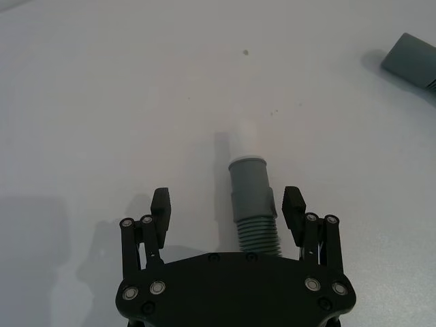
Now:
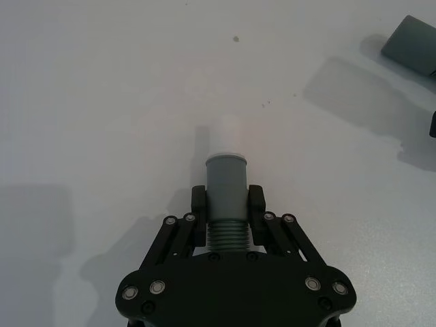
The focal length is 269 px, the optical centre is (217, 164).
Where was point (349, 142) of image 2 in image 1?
[355, 149]
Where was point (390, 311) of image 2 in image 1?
[399, 313]
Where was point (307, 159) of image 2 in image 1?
[315, 165]
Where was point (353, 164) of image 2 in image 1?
[359, 170]
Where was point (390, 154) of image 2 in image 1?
[394, 161]
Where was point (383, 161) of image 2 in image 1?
[388, 168]
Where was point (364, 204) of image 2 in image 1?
[371, 208]
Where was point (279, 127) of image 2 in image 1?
[287, 134]
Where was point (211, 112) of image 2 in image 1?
[223, 119]
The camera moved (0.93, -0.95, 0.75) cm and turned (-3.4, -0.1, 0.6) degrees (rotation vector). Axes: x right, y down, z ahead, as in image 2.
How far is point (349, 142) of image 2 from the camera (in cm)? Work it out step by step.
In image 1: (355, 149)
Lens distortion: small
Corrected for the turn = (355, 149) rotated by (3.4, 0.1, -0.6) degrees = (356, 131)
Disparity in y = 131 - 142 = -11 px
Pixels from centre = 131 - 164 = -33 px
Depth = (focal length * move down - pixels from centre * move ahead) / disparity = (269 * (-0.95) - (-33) * 0.75) / (-11) = (-255.55 - (-24.75)) / (-11) = -230.8 / (-11) = 21.0 cm
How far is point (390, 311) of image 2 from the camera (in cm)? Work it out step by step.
In image 1: (399, 313)
Lens distortion: small
Corrected for the turn = (399, 313) rotated by (3.4, 0.1, -0.6) degrees = (396, 291)
Disparity in y = 291 - 311 = -20 px
Pixels from centre = 291 - 164 = 127 px
Depth = (focal length * move down - pixels from centre * move ahead) / disparity = (269 * (-0.95) - 127 * 0.75) / (-20) = (-255.55 - 95.25) / (-20) = -350.8 / (-20) = 17.5 cm
